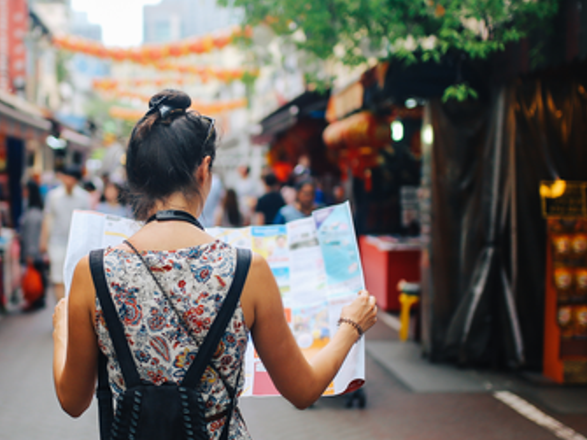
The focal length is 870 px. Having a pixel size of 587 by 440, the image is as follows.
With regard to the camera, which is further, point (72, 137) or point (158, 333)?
point (72, 137)

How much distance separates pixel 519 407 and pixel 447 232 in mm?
2193

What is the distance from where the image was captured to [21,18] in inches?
1157

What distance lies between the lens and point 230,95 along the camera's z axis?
5948 cm

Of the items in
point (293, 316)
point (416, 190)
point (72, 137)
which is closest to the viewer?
point (293, 316)

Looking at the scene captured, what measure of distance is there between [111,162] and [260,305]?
28186mm

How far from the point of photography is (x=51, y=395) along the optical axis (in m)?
7.77

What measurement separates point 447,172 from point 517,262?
1.14 m

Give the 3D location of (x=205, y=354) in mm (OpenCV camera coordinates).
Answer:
(-200, 308, 1987)

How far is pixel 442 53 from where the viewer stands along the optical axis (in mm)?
8776

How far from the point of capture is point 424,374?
8962 mm

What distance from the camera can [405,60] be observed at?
853 centimetres

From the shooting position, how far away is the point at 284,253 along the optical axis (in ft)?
8.75

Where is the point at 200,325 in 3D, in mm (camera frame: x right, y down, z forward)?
(-214, 243, 2008)

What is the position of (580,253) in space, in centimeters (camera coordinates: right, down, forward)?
(263, 31, 850)

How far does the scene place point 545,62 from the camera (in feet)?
24.8

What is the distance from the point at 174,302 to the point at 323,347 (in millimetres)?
543

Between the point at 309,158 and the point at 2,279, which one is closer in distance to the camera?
the point at 2,279

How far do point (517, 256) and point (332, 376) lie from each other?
7088 millimetres

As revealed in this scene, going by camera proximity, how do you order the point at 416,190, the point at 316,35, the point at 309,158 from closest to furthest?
the point at 316,35 → the point at 416,190 → the point at 309,158

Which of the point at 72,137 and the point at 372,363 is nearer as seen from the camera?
the point at 372,363

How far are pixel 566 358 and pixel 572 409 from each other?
94 cm

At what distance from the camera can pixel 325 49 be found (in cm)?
921
